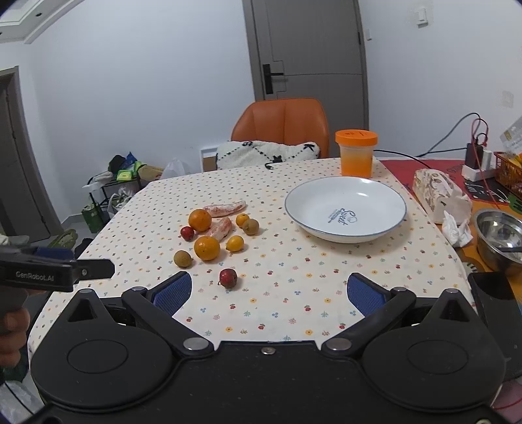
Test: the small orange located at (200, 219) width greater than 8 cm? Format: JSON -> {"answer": false}
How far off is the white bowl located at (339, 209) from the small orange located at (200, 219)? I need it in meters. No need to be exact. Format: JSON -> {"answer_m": 0.25}
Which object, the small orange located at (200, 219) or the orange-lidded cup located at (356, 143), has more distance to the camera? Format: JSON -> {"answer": "orange-lidded cup"}
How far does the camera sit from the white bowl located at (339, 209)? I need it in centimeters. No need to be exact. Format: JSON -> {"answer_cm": 43}
